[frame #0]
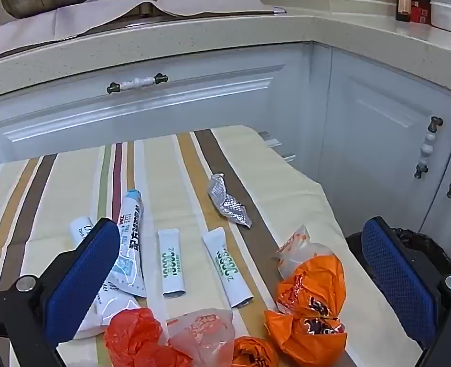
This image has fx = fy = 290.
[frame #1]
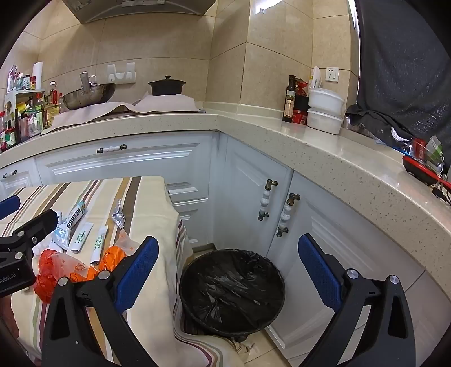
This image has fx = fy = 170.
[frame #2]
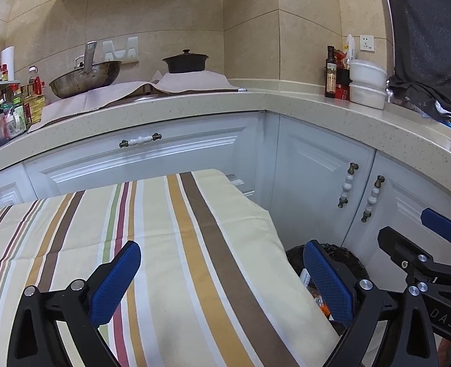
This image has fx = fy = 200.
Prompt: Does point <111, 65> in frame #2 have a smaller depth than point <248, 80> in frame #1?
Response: Yes.

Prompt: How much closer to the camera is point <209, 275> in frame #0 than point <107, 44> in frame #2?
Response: 36.6 cm.

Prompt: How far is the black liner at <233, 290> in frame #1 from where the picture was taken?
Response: 44.0 cm.

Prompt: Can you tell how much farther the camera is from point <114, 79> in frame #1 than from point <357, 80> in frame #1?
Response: 12.5 cm.

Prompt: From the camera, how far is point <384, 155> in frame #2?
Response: 31.6 cm.

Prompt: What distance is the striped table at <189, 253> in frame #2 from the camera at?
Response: 26.5 cm.

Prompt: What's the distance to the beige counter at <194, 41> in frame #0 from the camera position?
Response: 50.9 cm.

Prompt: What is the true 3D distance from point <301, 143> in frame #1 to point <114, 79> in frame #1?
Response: 107.9 cm.

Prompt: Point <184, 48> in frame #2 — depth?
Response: 89.7 cm.

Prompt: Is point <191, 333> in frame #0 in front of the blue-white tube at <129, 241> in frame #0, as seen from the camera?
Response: Yes.

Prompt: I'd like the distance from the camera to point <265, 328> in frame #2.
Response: 16.7 cm.

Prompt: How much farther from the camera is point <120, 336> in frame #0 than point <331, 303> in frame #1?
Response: 12.6 cm.

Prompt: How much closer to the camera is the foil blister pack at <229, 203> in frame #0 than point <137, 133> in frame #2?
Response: 15.2 cm.

